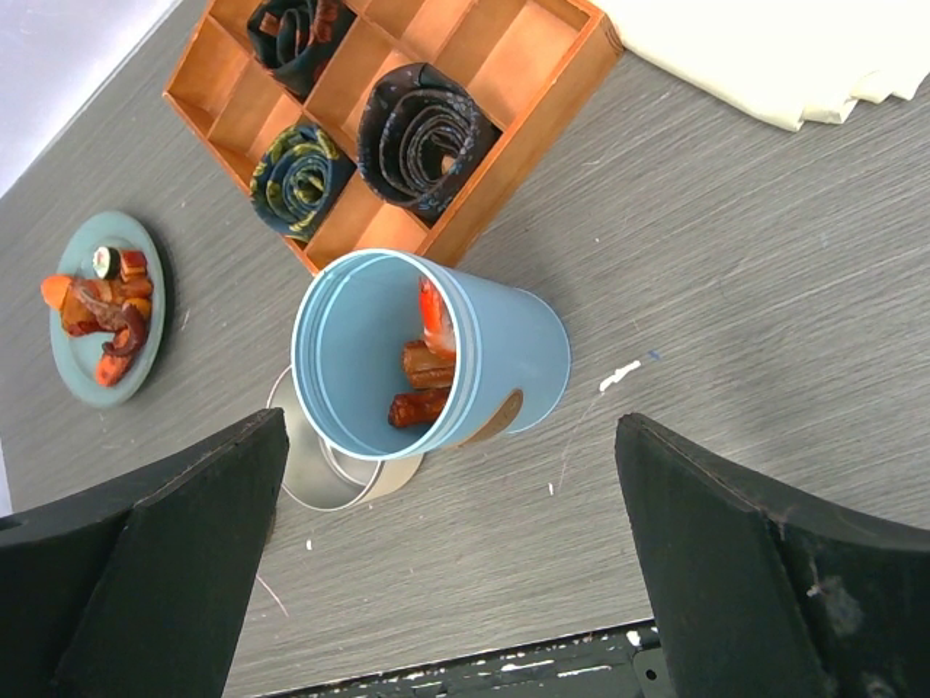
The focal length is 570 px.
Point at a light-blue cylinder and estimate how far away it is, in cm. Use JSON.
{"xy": [359, 309], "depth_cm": 32.7}
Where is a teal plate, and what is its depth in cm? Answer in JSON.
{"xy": [111, 229], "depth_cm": 63.1}
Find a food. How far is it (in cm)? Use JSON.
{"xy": [92, 306], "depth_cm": 61.0}
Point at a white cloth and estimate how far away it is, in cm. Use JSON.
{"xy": [792, 61], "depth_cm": 31.2}
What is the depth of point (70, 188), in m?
0.71
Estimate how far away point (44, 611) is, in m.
0.07
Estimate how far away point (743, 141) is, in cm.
34.1
